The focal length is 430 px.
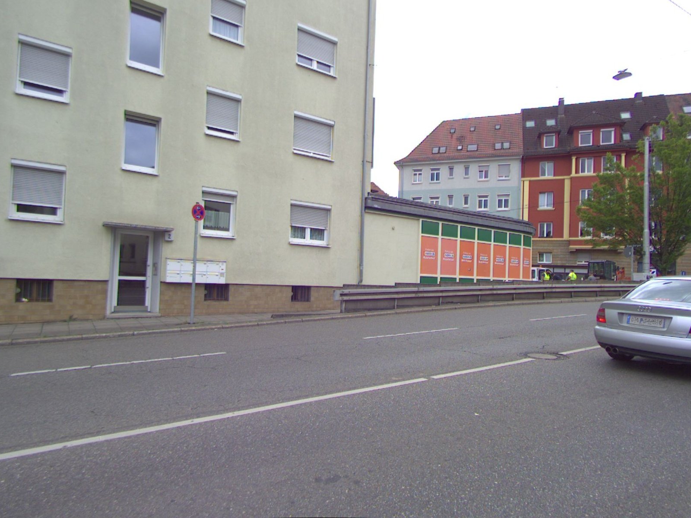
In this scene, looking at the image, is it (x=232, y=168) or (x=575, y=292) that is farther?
(x=575, y=292)

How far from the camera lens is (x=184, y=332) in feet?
30.2

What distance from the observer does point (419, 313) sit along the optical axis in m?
12.9

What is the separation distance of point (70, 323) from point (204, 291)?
5384 millimetres

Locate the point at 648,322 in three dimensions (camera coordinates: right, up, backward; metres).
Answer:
(4.16, -0.84, -6.07)

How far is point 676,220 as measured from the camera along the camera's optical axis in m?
26.3

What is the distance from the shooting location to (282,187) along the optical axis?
13911 mm

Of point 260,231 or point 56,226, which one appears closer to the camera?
point 56,226

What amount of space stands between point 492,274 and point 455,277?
8.48ft

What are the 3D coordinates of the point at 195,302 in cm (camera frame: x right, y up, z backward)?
(-439, -124, -1224)

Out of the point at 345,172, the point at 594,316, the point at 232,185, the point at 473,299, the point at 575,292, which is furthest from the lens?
the point at 575,292

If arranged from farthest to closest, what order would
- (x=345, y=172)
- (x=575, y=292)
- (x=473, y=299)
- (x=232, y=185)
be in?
(x=575, y=292), (x=473, y=299), (x=345, y=172), (x=232, y=185)

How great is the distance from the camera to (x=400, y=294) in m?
14.5

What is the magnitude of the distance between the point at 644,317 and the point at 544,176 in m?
47.3

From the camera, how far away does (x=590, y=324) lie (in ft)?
21.9

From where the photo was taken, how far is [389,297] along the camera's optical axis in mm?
14234

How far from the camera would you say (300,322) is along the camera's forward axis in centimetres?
1090

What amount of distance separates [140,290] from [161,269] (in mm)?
2170

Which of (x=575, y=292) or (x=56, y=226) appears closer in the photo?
(x=56, y=226)

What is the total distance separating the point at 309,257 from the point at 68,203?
7.16 meters

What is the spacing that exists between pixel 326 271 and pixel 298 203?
246cm

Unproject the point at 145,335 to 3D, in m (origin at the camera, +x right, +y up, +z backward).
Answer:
(-4.20, -1.54, -8.72)

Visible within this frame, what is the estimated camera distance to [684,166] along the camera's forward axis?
24389mm
